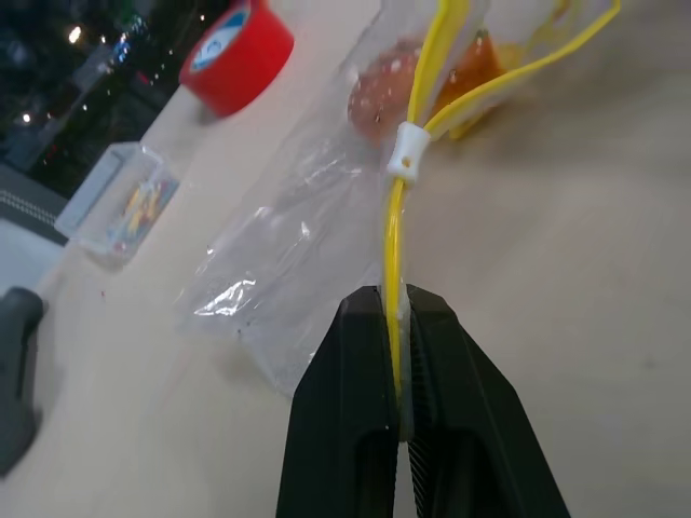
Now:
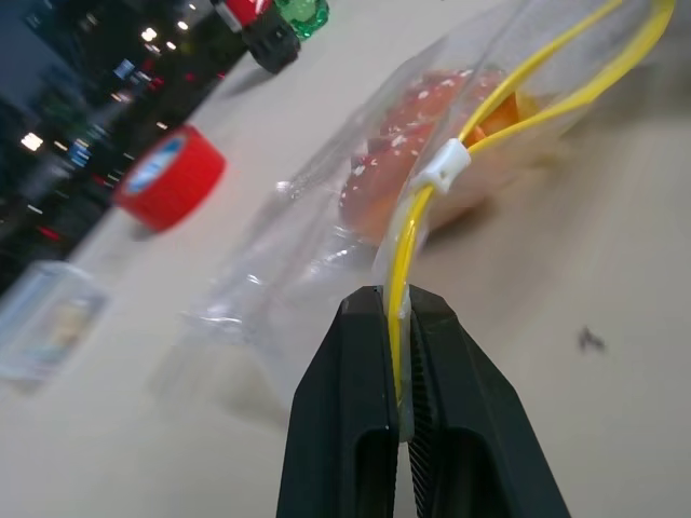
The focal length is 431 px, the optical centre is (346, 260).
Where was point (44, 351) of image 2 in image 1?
[124, 231]
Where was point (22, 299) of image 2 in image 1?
[97, 182]
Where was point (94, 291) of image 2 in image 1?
[166, 175]
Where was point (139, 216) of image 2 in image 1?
[205, 98]
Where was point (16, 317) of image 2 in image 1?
[94, 200]
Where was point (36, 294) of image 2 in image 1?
[109, 178]
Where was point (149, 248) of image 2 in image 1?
[215, 133]
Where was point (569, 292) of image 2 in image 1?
out of view
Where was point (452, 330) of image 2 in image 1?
on the gripper
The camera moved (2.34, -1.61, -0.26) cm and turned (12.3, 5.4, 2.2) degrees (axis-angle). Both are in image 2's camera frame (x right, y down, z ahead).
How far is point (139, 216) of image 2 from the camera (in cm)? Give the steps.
Same point in image 1: (205, 98)
Lens distortion: small
Corrected for the turn = (205, 98) rotated by (-12.3, -5.4, -2.2) degrees = (163, 199)
Shift in x = 163 - 139 = 24 px
Pixels from centre = 163 - 346 = -183 px
Depth = (focal length * move right - pixels from centre * move ahead) / shift = (431 * 2.34 - (-183) * (-0.26)) / 24 = (1008.54 - 47.58) / 24 = 960.96 / 24 = 40.0 cm
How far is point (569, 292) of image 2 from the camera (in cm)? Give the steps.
Same point in image 1: out of view, so can't triangulate
Estimated depth: about 13.9 cm
